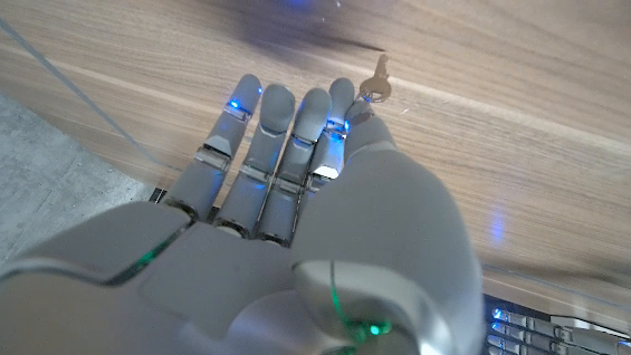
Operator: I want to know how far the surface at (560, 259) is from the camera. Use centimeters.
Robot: 36.5 centimeters
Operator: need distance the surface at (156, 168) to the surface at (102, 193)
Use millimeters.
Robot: 257 millimeters
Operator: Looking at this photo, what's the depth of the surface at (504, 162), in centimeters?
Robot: 22.5 centimeters
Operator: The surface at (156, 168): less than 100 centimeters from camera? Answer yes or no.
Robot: yes
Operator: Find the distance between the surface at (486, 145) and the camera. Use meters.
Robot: 0.214 meters
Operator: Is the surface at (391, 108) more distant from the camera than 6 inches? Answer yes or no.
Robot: yes
